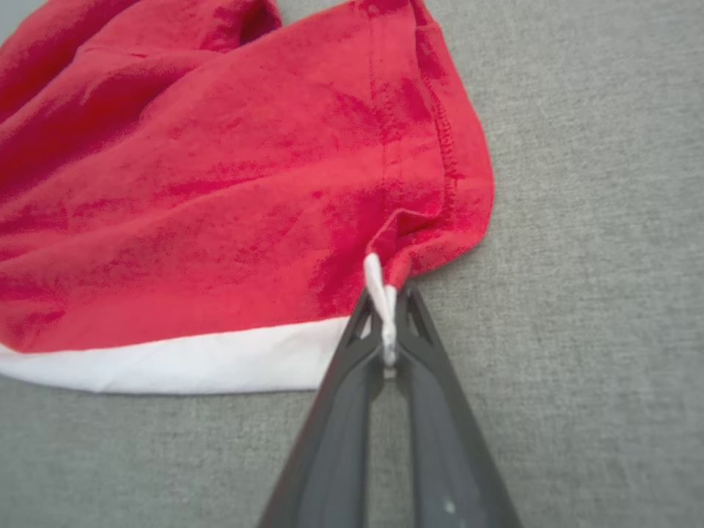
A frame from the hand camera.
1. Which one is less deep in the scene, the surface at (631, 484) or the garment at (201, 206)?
The surface at (631, 484).
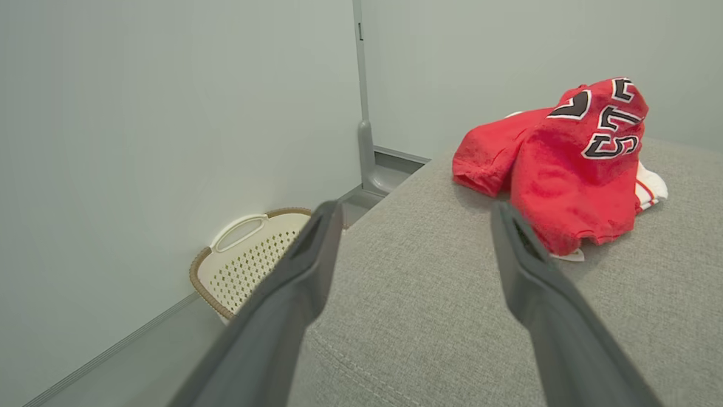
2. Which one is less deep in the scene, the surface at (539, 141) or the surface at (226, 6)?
The surface at (539, 141).
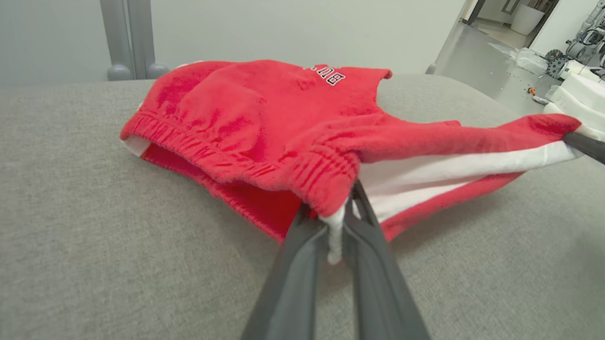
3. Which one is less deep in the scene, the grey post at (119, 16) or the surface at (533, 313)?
The surface at (533, 313).
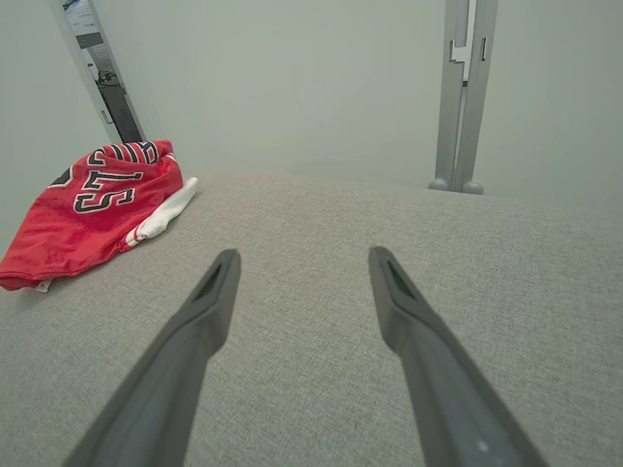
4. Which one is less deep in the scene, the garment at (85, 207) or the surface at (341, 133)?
The garment at (85, 207).
